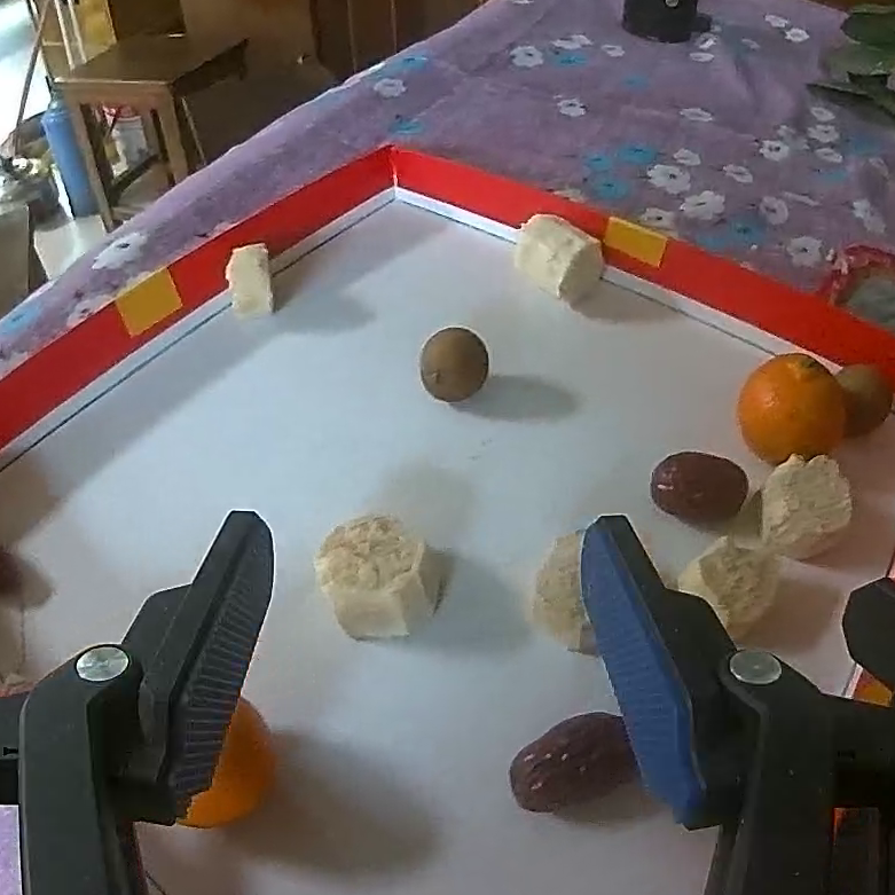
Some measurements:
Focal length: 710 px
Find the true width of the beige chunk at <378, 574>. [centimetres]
2.6 centimeters
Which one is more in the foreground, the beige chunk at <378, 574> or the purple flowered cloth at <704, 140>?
the beige chunk
